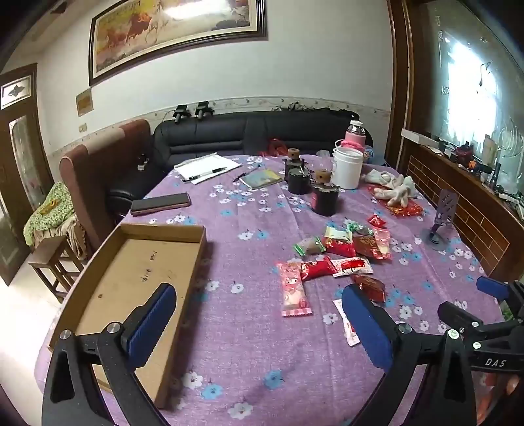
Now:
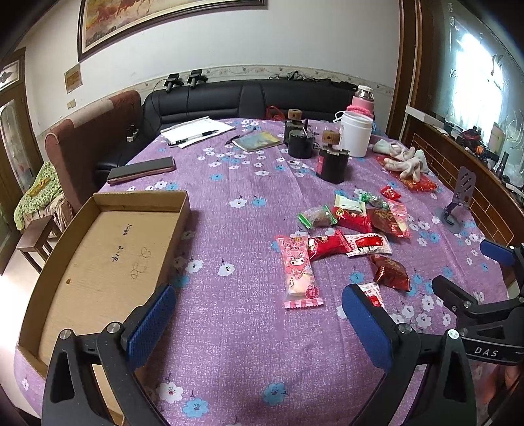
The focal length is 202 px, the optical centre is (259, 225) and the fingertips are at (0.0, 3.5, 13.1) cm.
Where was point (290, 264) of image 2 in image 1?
[286, 283]
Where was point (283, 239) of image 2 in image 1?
[281, 265]
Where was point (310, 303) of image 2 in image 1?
[301, 312]
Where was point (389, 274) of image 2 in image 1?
[367, 290]
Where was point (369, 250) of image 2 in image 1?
[352, 271]
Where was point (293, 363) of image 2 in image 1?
[288, 356]
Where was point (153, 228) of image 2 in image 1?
[176, 255]
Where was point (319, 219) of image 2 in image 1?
[310, 248]
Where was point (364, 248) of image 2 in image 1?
[347, 270]
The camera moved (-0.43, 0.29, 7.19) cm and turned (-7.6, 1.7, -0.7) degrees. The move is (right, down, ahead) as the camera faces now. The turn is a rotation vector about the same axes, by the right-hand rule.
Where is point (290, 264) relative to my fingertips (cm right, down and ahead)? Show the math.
In image 1: (286, 283)
Lens distortion: small
Corrected for the turn = (286, 283) rotated by (7.6, -1.7, 0.7) degrees = (279, 255)
Parallax in x = 279 − 290 = -11 px
Pixels from centre = 279 − 259 = 20 px
Depth = (focal length × move right − pixels from centre × move ahead) ÷ parallax = (202 × (-0.43) − 20 × 7.19) ÷ (-11) = (-86.86 − 143.8) ÷ (-11) = -230.66 ÷ (-11) = 21.0 cm
Right of the camera ≈ 3.4 cm
Down from the camera ≈ 4.1 cm
Offset = (right, down, depth) − fingertips = (3.4, 4.1, 21.0) − (0.0, 3.5, 13.1) = (3.4, 0.6, 7.9) cm
Would the fingertips close on that exact spot? no
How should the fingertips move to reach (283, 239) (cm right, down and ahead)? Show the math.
In image 1: (281, 265)
Lens distortion: small
Corrected for the turn = (281, 265) rotated by (7.6, -1.7, 0.7) degrees = (274, 238)
Parallax in x = 274 − 283 = -9 px, too small to triangulate
Depth ≈ 24.2 cm
Right of the camera = (x − centre x) × depth ÷ focal length = (283 − 259) × 24.2 ÷ 202 = 2.9 cm
Down from the camera = (y − centre y) × depth ÷ focal length = (239 − 225) × 24.2 ÷ 202 = 1.7 cm
Offset = (right, down, depth) − fingertips = (2.9, 1.7, 24.2) − (0.0, 3.5, 13.1) = (2.9, -1.8, 11.1) cm
Would the fingertips close on that exact spot? no
